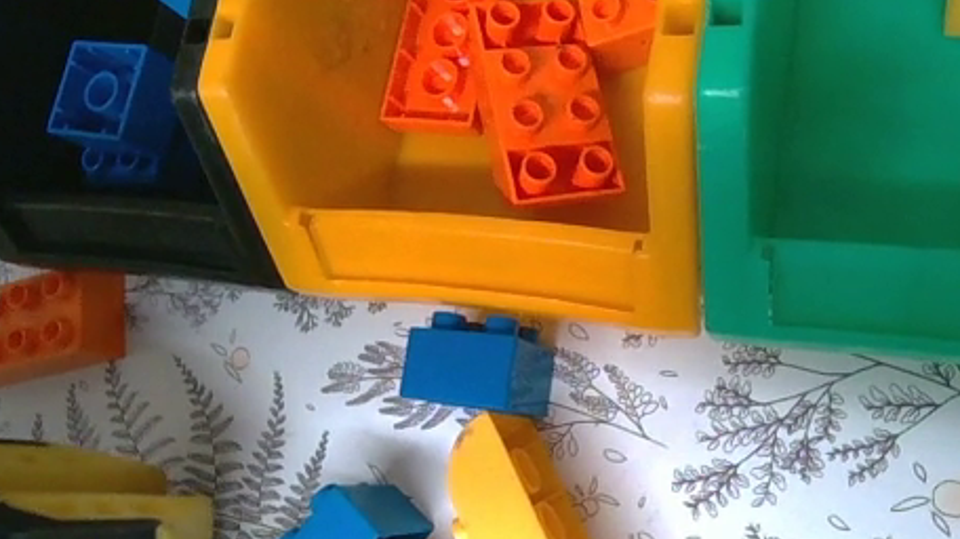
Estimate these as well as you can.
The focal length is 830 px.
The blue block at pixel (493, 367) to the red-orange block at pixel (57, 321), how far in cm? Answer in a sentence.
My estimate is 16.5 centimetres.
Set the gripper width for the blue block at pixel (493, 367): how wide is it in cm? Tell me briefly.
About 2.3 centimetres, judging by the image.
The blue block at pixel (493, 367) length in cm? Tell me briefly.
4.2 centimetres or so.
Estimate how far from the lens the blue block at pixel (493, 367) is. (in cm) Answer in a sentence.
The depth is 21.2 centimetres.
